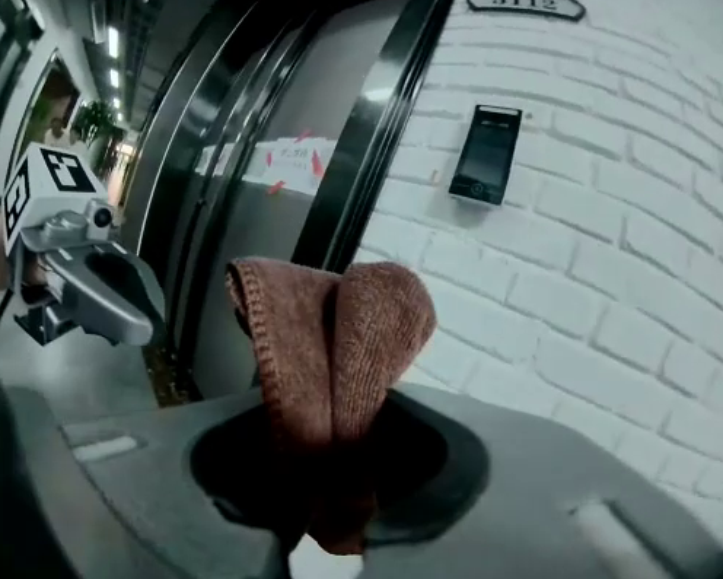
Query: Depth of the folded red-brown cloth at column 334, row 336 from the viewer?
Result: Its depth is about 82 millimetres.
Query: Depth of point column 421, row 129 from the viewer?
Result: Its depth is about 309 millimetres.
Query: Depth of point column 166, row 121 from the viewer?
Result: Its depth is about 1144 millimetres.
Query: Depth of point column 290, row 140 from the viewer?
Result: Its depth is about 754 millimetres.
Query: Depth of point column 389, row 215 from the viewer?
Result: Its depth is about 337 millimetres.
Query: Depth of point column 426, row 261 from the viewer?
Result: Its depth is about 310 millimetres.
